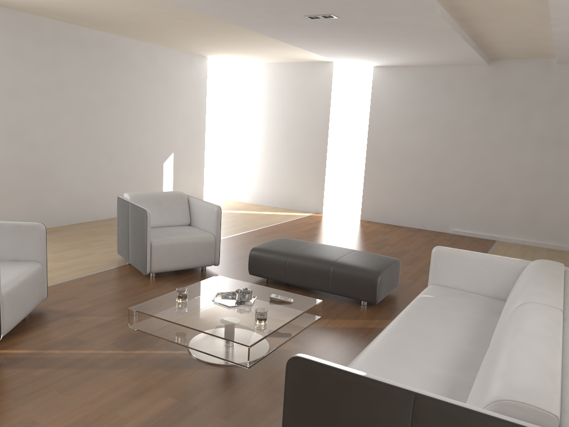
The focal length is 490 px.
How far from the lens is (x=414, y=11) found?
428 cm

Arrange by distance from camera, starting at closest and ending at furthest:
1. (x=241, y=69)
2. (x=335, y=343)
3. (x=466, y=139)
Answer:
(x=335, y=343)
(x=466, y=139)
(x=241, y=69)

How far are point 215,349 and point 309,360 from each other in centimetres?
123

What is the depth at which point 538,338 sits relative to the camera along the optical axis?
6.25 ft

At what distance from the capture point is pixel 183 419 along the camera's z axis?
2.44 m

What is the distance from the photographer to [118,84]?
23.1ft

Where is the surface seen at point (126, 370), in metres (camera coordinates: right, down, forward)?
(-0.93, 0.92, 2.89)

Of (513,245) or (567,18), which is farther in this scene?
(513,245)

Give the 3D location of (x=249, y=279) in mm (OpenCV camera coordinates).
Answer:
(-338, 635, 4715)

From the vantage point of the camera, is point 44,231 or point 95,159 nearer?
point 44,231

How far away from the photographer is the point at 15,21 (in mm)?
5645

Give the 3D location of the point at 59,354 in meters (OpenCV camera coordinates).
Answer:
(-1.38, 0.87, 3.03)

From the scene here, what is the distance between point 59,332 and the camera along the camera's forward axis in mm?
3336

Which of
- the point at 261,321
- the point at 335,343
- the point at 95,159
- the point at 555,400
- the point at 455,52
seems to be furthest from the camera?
the point at 95,159

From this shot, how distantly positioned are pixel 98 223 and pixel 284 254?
3474 millimetres

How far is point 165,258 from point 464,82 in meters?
5.19

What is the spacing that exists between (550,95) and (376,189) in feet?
9.22

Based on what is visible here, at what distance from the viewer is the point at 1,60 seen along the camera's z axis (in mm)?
5568

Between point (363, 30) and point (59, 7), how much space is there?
3293mm

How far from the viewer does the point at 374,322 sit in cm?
384

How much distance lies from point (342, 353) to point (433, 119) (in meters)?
5.24

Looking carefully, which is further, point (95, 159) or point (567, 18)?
point (95, 159)

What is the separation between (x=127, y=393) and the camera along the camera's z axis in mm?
2638
